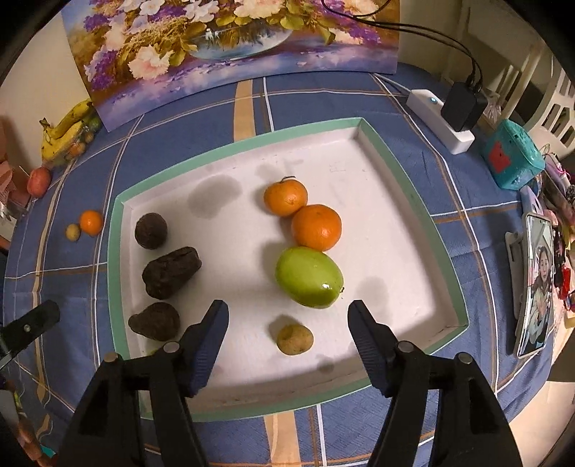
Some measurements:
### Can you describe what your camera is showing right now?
A white tray with a green rim holds several fruit-like items on a dark blue striped tablecloth, with black gripper fingers reaching in from the bottom and a floral-patterned surface along the top.

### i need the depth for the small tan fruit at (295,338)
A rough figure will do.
About 142 millimetres.

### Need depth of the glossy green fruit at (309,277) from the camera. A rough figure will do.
Depth: 141 millimetres.

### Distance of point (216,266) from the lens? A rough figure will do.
I'd estimate 185 millimetres.

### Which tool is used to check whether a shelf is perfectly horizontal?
A spirit level

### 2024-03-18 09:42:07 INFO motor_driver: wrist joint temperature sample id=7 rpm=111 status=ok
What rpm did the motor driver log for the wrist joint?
The motor driver logged 111 rpm.

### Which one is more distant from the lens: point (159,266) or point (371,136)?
Point (371,136) is the farther one.

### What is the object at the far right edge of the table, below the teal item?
It looks like a flat, dark rectangular device with a light-coloured edge, perhaps a phone or tablet.

